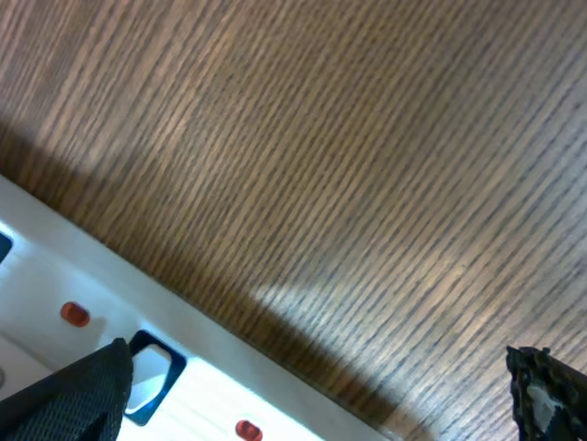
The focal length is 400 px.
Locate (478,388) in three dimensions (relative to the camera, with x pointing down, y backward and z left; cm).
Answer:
(5.0, -11.3, -5.5)

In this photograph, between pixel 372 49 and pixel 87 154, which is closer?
pixel 372 49

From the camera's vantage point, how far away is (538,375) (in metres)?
0.081

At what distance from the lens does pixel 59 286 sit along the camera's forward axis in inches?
4.11

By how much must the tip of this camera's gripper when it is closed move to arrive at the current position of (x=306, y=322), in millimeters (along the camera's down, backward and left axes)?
(-4, -24, 3)

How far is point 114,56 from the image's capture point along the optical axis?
0.381ft

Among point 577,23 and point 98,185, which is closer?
point 577,23

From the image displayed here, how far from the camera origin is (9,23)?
120 mm

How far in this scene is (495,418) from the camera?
11.4 cm

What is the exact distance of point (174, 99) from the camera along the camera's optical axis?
0.379 feet

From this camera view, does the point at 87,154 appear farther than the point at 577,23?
Yes

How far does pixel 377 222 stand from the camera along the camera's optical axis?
0.110 meters

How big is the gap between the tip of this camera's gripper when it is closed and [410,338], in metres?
0.034

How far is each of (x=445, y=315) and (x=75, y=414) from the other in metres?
0.092

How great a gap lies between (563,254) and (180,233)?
109mm

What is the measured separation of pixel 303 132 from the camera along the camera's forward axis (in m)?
0.109

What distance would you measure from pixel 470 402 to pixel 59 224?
0.426 ft

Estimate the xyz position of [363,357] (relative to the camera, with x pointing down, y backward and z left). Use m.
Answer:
(0.041, -0.118, -0.021)

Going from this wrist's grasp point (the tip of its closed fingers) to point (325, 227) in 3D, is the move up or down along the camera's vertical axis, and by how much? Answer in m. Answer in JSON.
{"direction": "up", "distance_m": 0.033}

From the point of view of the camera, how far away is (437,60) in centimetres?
9.9

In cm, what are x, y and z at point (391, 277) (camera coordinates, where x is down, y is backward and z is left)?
(1.6, -11.2, -2.8)

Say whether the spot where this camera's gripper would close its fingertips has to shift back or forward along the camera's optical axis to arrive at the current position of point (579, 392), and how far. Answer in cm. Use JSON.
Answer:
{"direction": "back", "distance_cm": 2.7}

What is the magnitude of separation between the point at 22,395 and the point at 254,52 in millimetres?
92

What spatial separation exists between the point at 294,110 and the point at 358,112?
0.018 meters

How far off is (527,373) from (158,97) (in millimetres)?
119
